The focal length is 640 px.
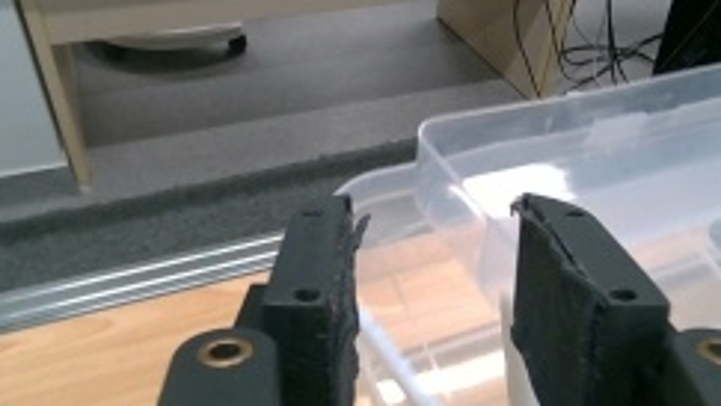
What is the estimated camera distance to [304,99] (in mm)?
1674

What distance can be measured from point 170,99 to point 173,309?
53.55 inches

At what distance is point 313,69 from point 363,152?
16.04 inches

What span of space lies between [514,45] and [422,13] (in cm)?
51.5

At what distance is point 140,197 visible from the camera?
4.458ft

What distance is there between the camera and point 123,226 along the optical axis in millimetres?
1293

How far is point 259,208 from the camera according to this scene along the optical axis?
4.430 feet

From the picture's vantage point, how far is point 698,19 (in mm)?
1348

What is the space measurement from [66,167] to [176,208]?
0.236 metres

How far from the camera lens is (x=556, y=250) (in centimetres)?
8.9

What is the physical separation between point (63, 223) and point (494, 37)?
1.184 meters

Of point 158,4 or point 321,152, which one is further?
point 321,152

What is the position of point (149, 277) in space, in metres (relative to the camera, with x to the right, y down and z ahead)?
(-0.388, 0.137, 1.189)

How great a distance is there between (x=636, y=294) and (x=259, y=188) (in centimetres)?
135.3

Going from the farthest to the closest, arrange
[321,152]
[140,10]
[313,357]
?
[321,152] > [140,10] > [313,357]

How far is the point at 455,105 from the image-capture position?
1684 mm

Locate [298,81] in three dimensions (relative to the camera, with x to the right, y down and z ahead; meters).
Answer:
(-0.167, -0.328, 1.741)

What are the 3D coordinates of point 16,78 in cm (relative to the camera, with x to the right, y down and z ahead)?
(-62.2, -22.5, 116.7)

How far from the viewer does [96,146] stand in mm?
1474

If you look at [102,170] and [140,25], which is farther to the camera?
[102,170]

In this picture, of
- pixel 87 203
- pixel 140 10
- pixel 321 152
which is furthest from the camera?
pixel 321 152

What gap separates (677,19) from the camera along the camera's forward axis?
138.5 cm

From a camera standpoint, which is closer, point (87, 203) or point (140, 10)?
point (140, 10)
